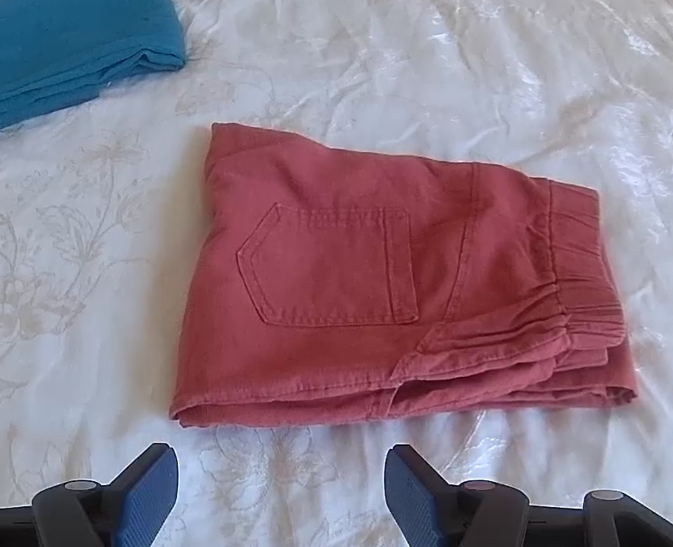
What depth does the camera see the spot at <607, 109> at?
54.4 centimetres.
Quick one: depth of the spot at <182, 100>?
51.9 centimetres.
Camera distance of the spot at <396, 146>?
48.9 centimetres.
Determine whether the spot at <140, 337> is located at a distance greater than 20 centimetres from the camera. Write 1 for yes and 0 for no.
1
How far would I have to move to get from the spot at <386, 175> to the spot at <337, 523> in a straight line?
25.3 centimetres.
